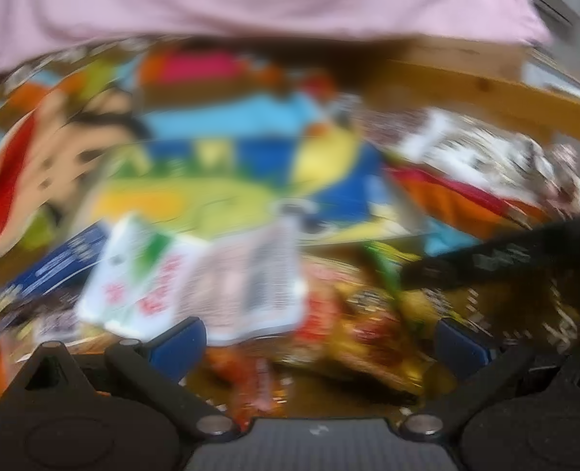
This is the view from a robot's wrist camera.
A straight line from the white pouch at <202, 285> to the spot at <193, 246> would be 47 millimetres long.
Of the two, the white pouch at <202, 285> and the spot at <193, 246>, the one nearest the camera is the white pouch at <202, 285>.
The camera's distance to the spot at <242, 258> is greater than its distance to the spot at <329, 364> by 44 millimetres.
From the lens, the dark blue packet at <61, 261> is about 241 millimetres away.
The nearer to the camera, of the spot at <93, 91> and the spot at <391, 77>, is the spot at <93, 91>.
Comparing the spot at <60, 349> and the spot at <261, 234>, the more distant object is the spot at <261, 234>.
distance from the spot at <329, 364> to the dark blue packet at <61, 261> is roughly 215 millimetres
